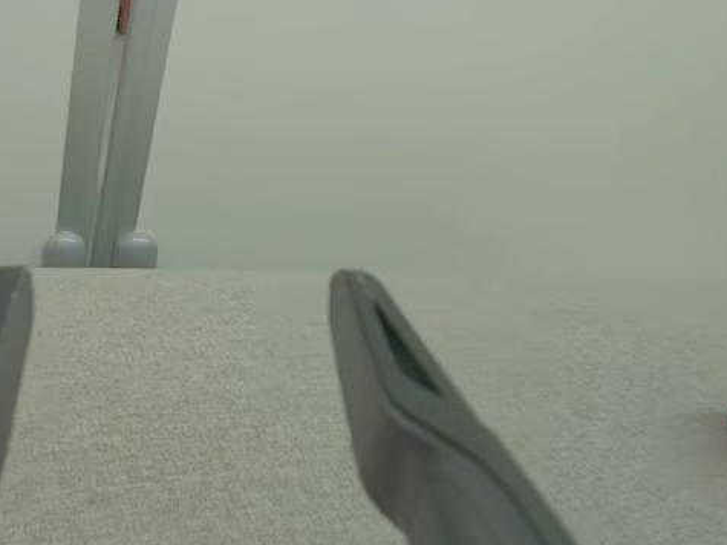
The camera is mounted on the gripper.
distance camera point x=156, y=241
27.2 inches

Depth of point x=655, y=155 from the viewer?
37.3 inches

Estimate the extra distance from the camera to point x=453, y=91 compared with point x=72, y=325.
18.2 inches

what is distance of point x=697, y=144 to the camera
38.3 inches

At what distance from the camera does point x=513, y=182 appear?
34.1 inches

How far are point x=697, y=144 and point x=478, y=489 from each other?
38.5 inches

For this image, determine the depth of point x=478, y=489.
3.0 inches

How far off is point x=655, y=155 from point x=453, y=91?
11.7 inches

